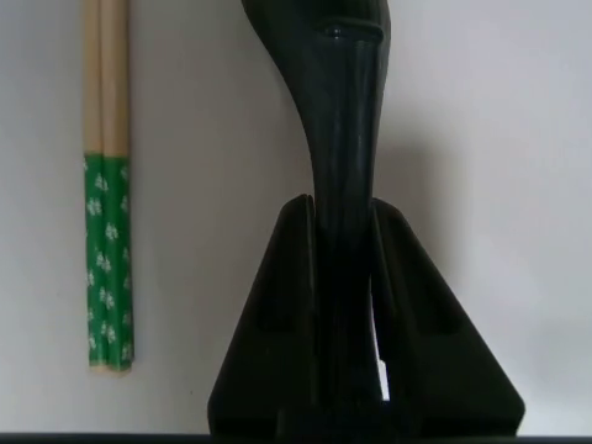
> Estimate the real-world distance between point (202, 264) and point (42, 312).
About 6.5 cm
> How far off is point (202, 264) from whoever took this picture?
About 15.9 cm
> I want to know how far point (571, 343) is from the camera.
About 15.8 cm
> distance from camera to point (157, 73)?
About 14.5 cm
